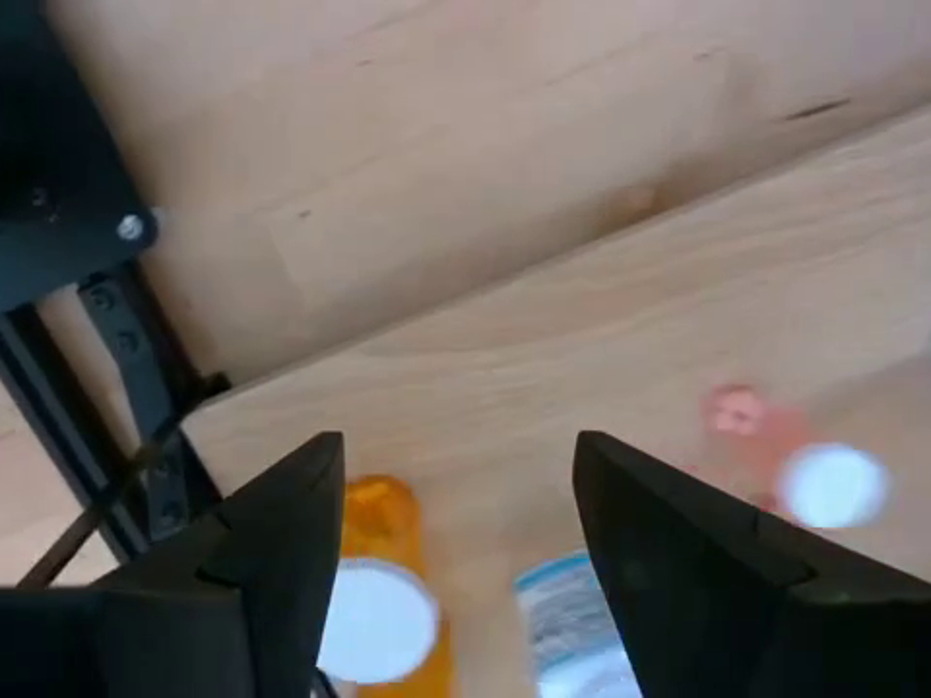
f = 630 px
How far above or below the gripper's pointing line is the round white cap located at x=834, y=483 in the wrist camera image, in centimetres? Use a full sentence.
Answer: The gripper's vertical error to the round white cap located at x=834, y=483, expressed in its own frame, is 4.3 cm down.
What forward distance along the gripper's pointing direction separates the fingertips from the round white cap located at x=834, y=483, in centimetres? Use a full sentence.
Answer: The forward distance from the fingertips along the gripper's pointing direction to the round white cap located at x=834, y=483 is 6.4 cm.
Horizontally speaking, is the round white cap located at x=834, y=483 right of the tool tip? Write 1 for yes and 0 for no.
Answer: 1
